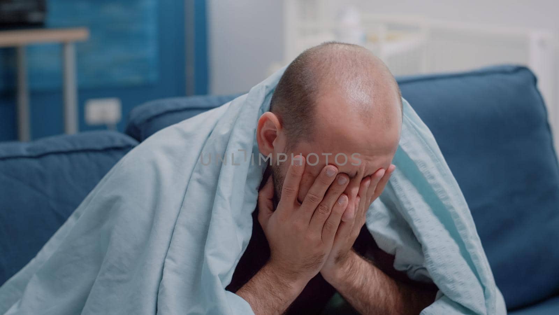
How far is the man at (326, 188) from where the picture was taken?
~59.3 in

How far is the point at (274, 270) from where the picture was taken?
~62.8 in

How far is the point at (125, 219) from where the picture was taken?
~60.9 in

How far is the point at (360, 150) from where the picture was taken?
~58.1 in

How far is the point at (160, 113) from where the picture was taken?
~73.1 in

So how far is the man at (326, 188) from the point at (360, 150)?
~3.5 in

